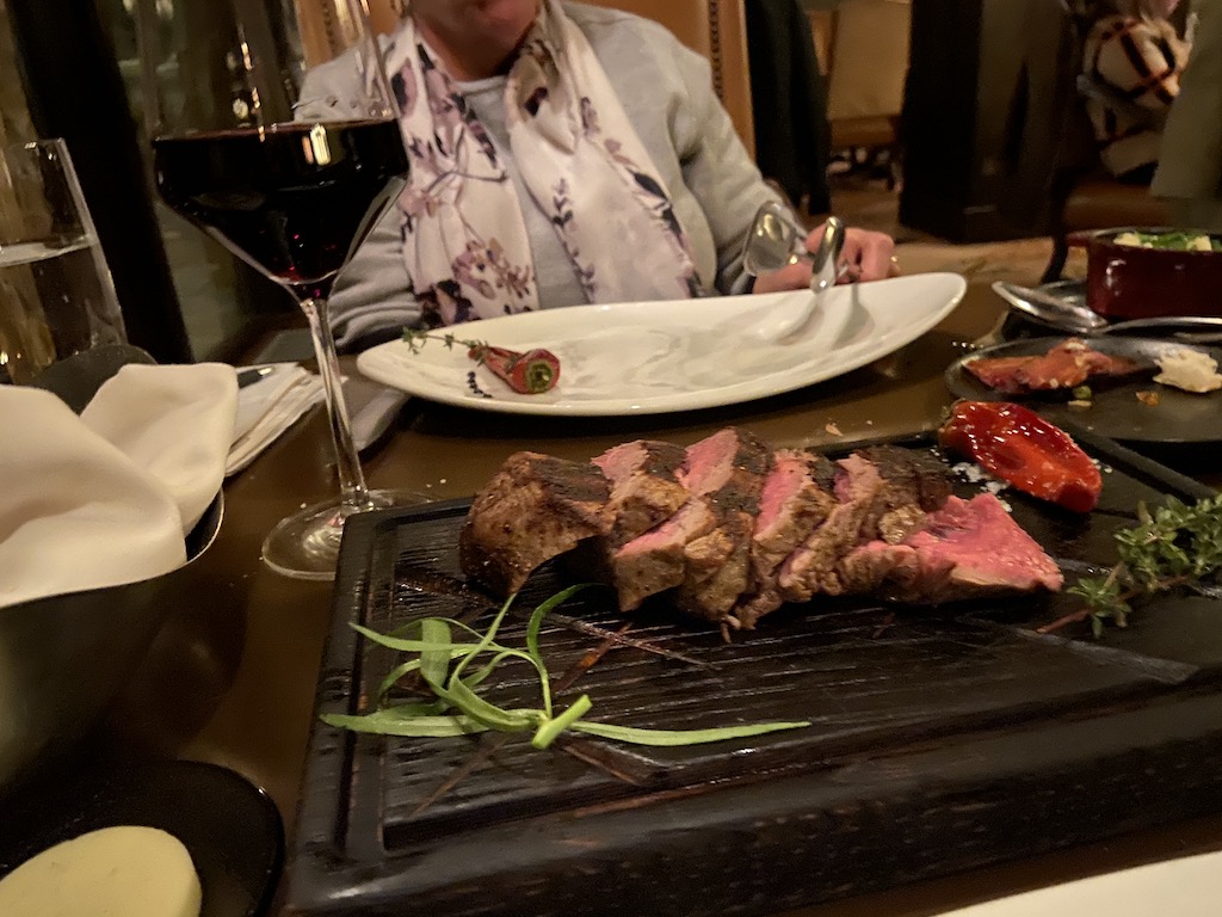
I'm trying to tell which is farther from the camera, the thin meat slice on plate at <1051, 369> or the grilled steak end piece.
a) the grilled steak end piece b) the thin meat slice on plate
b
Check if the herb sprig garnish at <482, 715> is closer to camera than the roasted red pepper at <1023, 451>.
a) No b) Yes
b
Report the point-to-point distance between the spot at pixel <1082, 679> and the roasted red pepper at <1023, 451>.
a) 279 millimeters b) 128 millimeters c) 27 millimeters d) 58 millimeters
b
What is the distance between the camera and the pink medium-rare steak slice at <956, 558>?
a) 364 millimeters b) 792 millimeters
a
